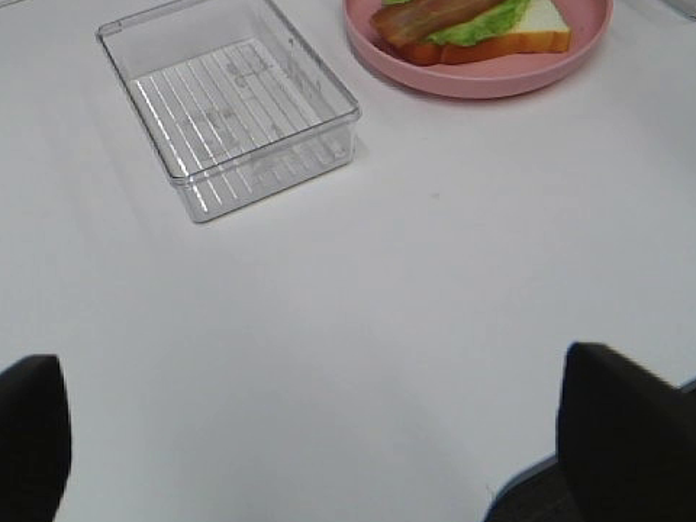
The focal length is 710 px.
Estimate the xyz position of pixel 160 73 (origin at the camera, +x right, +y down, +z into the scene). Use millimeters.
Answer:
(-153, -153, 567)

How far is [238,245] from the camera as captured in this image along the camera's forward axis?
0.457 meters

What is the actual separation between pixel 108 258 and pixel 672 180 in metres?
0.369

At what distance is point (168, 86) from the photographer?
556 millimetres

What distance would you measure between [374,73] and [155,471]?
33.8cm

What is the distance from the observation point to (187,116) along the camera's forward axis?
21.03 inches

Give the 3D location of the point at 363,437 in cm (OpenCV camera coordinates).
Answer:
(0.8, 9.0, 37.8)

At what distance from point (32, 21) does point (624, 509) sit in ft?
2.145

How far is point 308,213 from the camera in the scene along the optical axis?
18.53 inches

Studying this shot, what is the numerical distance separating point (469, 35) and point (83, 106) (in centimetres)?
30.2

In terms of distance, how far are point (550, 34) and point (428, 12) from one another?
3.65 inches

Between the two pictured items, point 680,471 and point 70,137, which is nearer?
point 680,471

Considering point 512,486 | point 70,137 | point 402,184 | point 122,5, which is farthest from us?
point 122,5

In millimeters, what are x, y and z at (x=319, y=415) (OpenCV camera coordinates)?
(-15, 81, 386)

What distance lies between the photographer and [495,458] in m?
0.370

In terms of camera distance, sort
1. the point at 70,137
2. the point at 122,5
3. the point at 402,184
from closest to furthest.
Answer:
the point at 402,184
the point at 70,137
the point at 122,5

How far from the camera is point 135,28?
0.537m

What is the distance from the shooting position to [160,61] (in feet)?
1.856

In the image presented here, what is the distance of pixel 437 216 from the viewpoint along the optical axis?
18.37 inches

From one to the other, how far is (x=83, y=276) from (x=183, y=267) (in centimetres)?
6.3

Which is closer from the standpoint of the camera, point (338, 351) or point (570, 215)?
point (338, 351)

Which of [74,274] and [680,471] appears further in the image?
[74,274]

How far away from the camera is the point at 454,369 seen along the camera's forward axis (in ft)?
1.312
